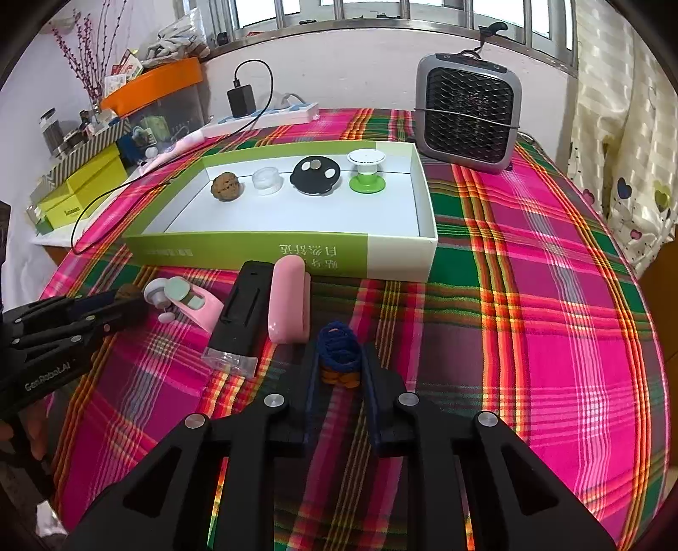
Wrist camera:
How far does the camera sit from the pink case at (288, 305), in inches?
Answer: 4.9in
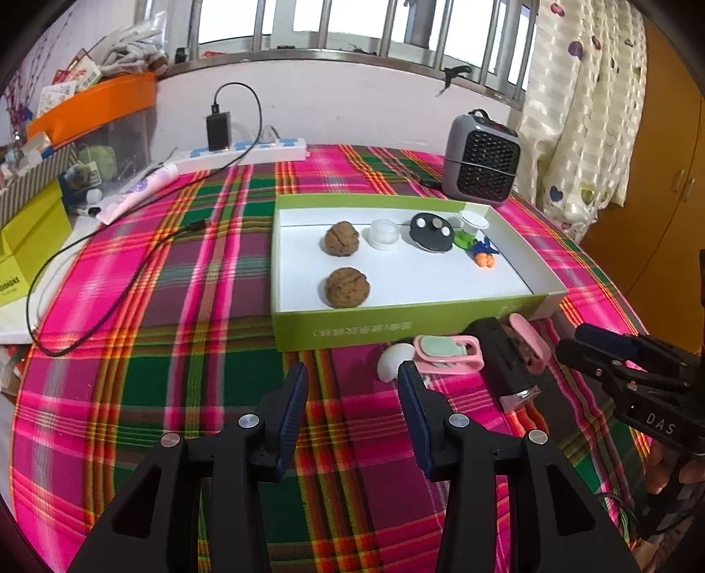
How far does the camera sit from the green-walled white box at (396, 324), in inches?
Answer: 6.2in
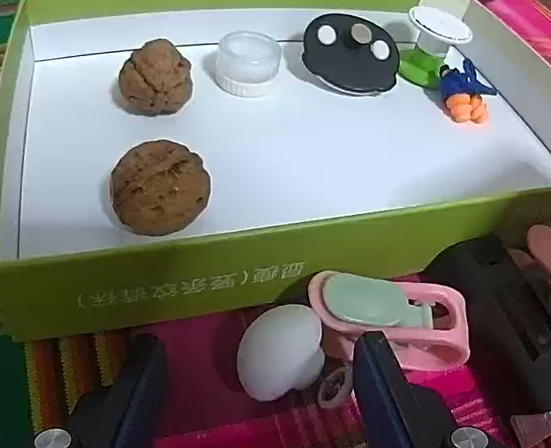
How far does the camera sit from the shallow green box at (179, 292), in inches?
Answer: 4.8in
